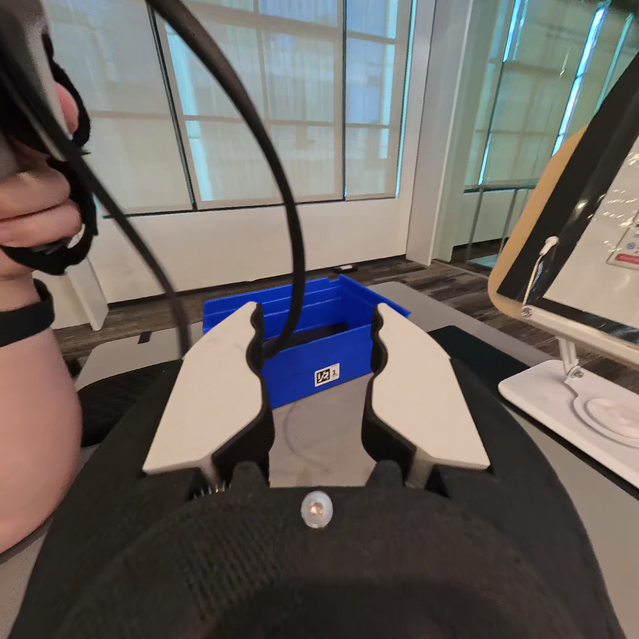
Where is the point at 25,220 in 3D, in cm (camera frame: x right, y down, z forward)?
(-15.2, -5.1, 14.2)

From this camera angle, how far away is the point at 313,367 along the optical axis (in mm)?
381

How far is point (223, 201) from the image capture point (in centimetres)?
259.6

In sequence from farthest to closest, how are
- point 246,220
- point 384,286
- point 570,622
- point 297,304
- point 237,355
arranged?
point 246,220
point 384,286
point 297,304
point 237,355
point 570,622

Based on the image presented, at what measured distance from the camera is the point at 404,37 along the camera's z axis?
8.721 ft

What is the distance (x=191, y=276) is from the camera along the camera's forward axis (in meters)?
2.654

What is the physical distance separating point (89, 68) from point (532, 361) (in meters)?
3.055

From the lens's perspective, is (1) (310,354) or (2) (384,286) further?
(2) (384,286)

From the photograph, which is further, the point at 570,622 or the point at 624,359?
the point at 624,359

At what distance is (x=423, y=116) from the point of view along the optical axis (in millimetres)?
2956

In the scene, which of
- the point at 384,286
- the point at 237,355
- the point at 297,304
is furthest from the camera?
the point at 384,286

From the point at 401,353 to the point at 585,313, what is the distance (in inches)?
12.76

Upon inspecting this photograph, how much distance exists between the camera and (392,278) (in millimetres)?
2976

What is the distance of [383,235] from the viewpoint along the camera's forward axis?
11.115 feet

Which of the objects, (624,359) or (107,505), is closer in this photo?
(107,505)

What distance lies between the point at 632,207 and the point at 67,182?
0.472 meters

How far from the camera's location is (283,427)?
0.362 meters

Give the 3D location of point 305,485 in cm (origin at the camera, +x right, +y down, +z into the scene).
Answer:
(-1.5, 17.9, 29.5)

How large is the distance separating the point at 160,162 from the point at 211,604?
292.4cm

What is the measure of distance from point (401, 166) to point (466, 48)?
108.9cm

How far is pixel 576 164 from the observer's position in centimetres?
31.3

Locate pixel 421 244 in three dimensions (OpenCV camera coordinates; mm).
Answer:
(1269, -925, 3373)

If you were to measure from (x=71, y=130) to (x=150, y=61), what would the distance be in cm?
285.9
